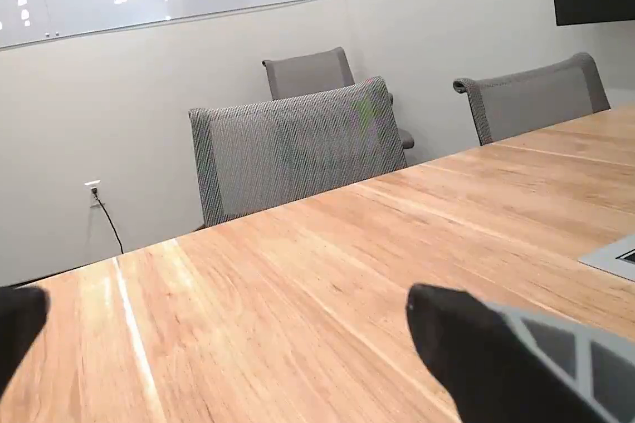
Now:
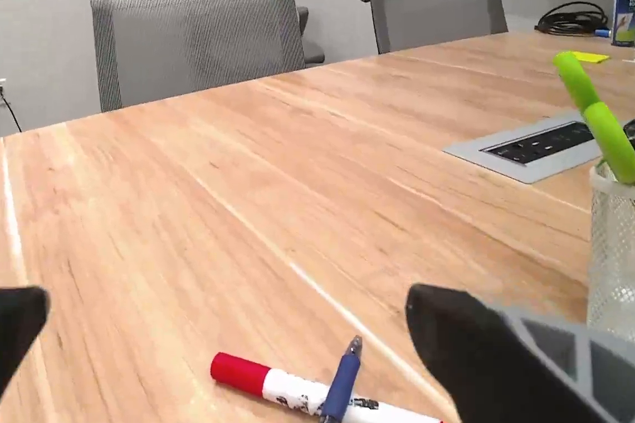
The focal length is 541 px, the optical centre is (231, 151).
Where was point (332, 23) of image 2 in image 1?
[418, 106]
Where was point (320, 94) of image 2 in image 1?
[429, 197]
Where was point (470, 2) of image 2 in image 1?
[569, 82]
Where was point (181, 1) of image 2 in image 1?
[276, 107]
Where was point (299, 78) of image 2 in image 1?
[403, 179]
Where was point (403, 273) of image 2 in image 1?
hidden
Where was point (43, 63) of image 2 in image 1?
[134, 162]
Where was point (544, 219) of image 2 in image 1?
out of view
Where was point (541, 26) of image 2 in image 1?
out of view
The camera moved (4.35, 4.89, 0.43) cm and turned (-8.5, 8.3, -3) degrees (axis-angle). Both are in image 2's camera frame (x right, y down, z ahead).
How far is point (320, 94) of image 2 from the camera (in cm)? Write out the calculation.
In image 1: (429, 197)
Lens distortion: small
With the camera's turn undone = (429, 197) rotated by (8.5, -8.3, 3) degrees = (343, 124)
Shift in y = 124 − 94 = 30 px
Pixels from centre = 124 − 151 = -27 px
Depth = (focal length × move down − pixels from centre × move ahead) / shift = (541 × 4.89 − (-27) × 0.43) / 30 = (2645.49 − (-11.61)) / 30 = 2657.1 / 30 = 88.6 cm
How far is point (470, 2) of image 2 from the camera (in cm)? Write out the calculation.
In image 1: (569, 82)
Lens distortion: too large to triangulate
Estimated depth ≈ 135.4 cm
